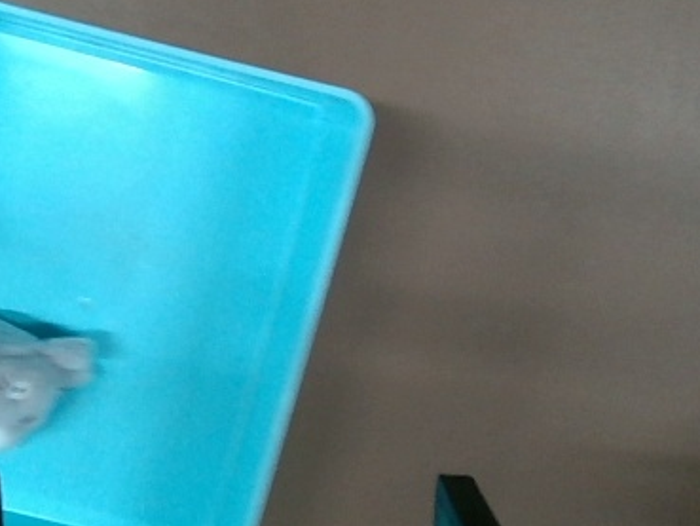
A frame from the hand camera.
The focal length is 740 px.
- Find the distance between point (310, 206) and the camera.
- 41.8 cm
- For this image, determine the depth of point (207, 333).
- 44.5 cm
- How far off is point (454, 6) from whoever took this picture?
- 41.6 cm
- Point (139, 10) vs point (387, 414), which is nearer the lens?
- Point (139, 10)
